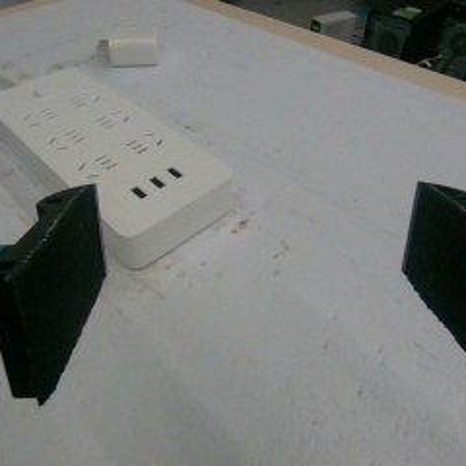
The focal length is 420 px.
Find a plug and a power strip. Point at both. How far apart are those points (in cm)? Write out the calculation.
Plug: at (131, 47), depth ~ 43.0 cm
Power strip: at (80, 134), depth ~ 30.5 cm
Difference across the image ~ 11.9 cm
Depth difference = 43.0 - 30.5 = 12.5 cm
Total distance = sqrt(difference across the image**2 + depth difference**2) = sqrt(11.9**2 + 12.5**2) = 17.3 cm
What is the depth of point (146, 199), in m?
0.256
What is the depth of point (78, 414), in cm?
19.8
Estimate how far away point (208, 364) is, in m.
0.214
